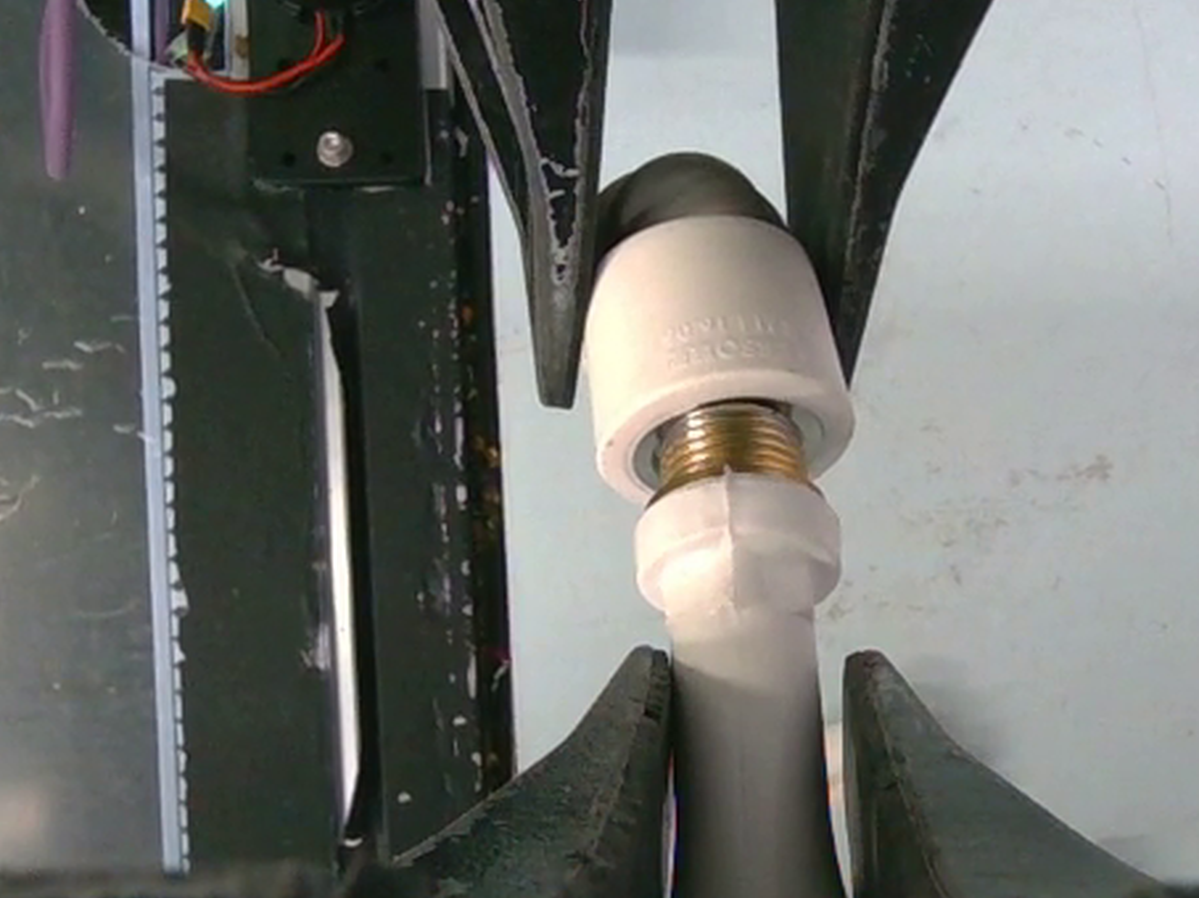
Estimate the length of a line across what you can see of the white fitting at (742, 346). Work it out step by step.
Physical size: about 3.4 cm
Edges: (589, 369), (830, 334)
Size in pixels = sqrt((830 - 589)^2 + (369 - 334)^2) = 244 px
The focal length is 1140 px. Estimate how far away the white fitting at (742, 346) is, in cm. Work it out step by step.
Distance from the camera = focal length * physical size / size in pixels = 1140 * 3.4 / 244 = 15.9 cm
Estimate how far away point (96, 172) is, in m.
0.47
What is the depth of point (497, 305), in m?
0.49
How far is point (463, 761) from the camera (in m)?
0.48
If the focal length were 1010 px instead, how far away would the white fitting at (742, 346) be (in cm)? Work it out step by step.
Distance from the camera = focal length * physical size / size in pixels = 1010 * 3.4 / 244 = 14.1 cm
